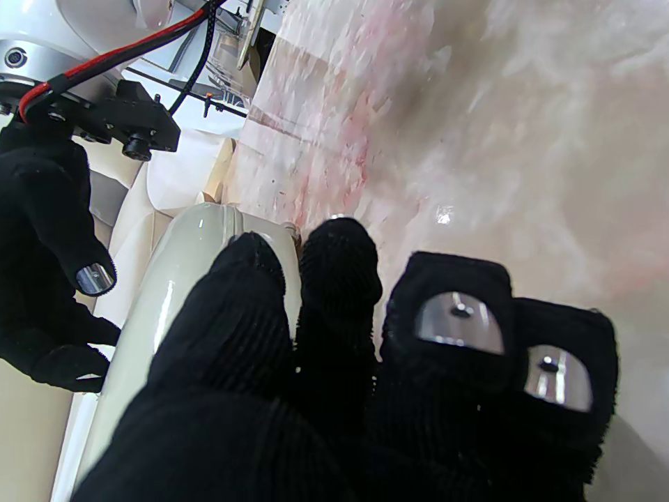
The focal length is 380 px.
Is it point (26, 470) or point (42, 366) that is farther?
point (26, 470)

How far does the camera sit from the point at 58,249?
0.173m

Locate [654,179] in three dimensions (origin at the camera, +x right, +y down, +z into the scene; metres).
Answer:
(0.085, -0.019, 0.107)

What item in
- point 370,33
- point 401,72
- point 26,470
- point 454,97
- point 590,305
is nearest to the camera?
point 590,305

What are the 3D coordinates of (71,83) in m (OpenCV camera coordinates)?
(-0.145, -0.092, 0.198)

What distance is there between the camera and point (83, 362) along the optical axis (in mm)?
219

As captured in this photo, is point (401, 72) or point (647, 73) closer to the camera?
point (647, 73)

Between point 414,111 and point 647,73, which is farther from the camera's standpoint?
point 414,111

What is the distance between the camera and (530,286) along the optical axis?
12.9cm

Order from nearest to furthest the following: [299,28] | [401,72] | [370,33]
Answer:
[401,72], [370,33], [299,28]

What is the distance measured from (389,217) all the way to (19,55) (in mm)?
220

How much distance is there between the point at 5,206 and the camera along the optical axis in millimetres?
176

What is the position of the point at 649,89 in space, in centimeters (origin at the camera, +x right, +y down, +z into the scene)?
(8.9, -4.6, 11.4)

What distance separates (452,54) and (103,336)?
0.278m

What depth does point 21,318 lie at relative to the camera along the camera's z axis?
0.653 feet

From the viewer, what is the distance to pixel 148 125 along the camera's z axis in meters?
0.223

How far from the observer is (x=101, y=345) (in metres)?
0.246

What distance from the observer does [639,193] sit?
0.359ft

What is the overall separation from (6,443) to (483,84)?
1.891 feet

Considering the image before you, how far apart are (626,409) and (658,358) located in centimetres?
1.5

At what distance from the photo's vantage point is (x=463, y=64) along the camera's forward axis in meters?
0.193

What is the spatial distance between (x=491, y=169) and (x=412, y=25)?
0.478 feet

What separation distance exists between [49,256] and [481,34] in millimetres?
253
